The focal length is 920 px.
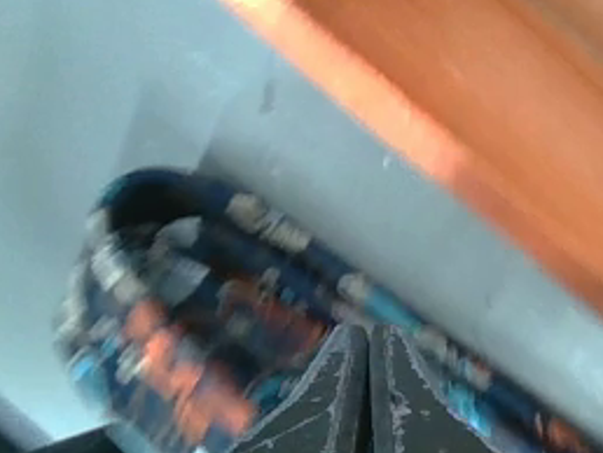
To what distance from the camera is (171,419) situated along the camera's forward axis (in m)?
0.19

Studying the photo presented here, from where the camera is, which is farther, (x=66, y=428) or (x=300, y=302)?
(x=66, y=428)

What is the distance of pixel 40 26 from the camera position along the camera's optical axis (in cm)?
21.0

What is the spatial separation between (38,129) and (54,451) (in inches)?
3.08

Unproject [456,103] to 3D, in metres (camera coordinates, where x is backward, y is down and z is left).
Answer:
(-0.120, -0.016, -0.021)

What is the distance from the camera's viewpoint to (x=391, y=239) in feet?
0.63

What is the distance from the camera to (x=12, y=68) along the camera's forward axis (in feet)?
0.73

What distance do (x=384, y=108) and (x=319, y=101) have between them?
0.07 metres

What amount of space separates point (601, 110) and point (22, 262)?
175 millimetres

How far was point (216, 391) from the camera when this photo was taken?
0.586 ft

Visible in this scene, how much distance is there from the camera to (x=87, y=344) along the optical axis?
0.641 feet

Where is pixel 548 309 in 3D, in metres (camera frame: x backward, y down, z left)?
(-0.182, 0.017, -0.050)

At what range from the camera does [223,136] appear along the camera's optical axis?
201 millimetres

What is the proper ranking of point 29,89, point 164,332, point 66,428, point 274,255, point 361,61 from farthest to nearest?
point 66,428, point 29,89, point 274,255, point 164,332, point 361,61

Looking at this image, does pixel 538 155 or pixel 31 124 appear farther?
pixel 31 124

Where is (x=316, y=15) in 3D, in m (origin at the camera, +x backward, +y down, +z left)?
(-0.118, -0.027, -0.002)

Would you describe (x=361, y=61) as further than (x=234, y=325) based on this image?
No

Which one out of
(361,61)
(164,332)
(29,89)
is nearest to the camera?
(361,61)

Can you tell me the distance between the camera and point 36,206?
244 mm

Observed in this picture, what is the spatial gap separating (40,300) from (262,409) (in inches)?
4.27

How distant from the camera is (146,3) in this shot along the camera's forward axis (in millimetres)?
192

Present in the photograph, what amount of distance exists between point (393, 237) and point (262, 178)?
0.03 metres

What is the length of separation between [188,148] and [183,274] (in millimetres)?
32
